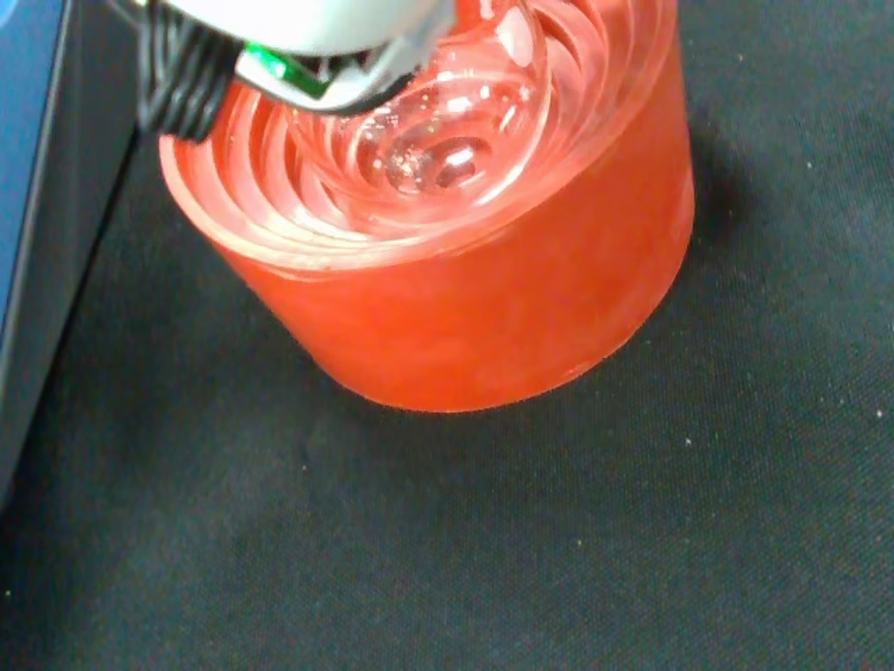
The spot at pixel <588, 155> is 4.7 centimetres above the work surface.
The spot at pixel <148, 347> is 0.0 centimetres above the work surface.
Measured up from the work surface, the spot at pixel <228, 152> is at 4.0 centimetres.
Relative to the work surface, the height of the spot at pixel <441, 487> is 0.0 centimetres.
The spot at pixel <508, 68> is 3.7 centimetres above the work surface.
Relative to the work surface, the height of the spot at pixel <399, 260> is 4.7 centimetres.
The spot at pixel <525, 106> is 3.3 centimetres above the work surface.
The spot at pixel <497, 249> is 4.3 centimetres above the work surface.
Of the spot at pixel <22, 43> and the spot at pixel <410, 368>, the spot at pixel <22, 43> is higher.
